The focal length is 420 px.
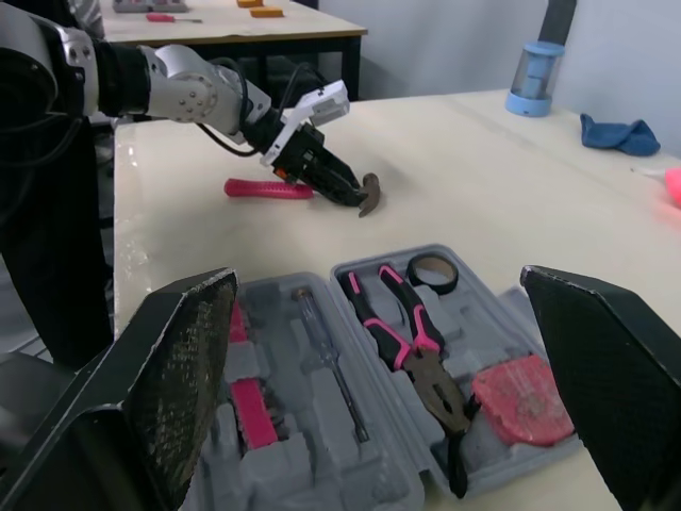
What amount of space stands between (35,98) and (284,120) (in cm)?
21.9

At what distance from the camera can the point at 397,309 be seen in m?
0.318

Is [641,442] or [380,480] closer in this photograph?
[641,442]

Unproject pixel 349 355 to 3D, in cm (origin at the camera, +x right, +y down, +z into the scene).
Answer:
(0.5, 6.4, 27.4)

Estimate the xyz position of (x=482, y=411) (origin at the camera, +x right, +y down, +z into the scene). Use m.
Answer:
(0.085, 0.093, 0.250)

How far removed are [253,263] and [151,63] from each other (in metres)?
0.191

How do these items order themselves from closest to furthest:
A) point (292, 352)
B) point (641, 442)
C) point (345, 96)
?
point (641, 442)
point (292, 352)
point (345, 96)

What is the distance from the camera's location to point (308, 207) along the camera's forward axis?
0.453m

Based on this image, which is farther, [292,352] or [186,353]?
[292,352]

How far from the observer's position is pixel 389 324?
1.002 ft

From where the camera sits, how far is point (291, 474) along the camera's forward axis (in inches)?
8.44

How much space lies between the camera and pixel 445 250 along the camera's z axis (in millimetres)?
363

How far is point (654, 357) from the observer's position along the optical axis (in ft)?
0.200

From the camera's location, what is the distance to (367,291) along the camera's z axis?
33.5 cm

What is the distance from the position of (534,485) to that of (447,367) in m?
0.080

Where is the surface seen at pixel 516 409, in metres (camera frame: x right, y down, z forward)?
(0.103, 0.089, 0.243)

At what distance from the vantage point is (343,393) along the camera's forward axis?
25.5 cm

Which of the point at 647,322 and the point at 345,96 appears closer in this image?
the point at 647,322

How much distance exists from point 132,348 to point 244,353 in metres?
0.218

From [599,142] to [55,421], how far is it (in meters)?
0.736

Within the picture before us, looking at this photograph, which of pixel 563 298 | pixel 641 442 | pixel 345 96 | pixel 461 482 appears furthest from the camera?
pixel 345 96

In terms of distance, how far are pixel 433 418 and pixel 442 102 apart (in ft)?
2.276

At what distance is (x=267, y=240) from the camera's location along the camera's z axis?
404 millimetres
